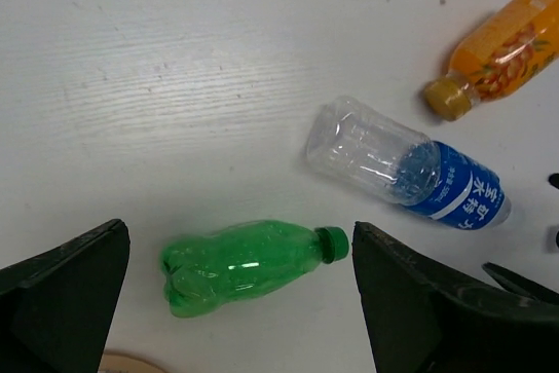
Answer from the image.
[INFO] fingertip-to-green bottle lateral offset: Right 0.1 centimeters
[INFO] the green bottle forward offset from the fingertips along the gripper's axis: 6.8 centimeters
